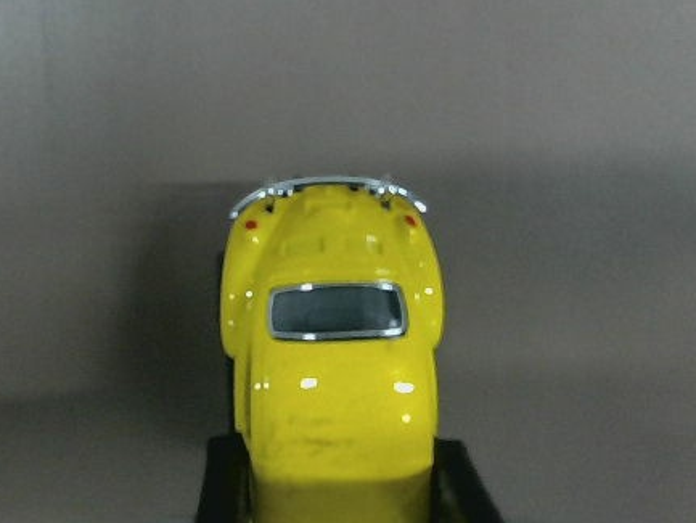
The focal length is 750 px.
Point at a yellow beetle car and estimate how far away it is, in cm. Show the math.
Location: (330, 271)
Edges: (233, 389), (436, 389)
Size in pixels = 436 - 233 = 203 px
Actual size: about 4.0 cm
Depth = focal length * actual size / size in pixels = 750 * 4.0 / 203 = 14.8 cm
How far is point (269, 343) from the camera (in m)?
0.144
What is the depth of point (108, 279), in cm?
19.3
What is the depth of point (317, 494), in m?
0.143
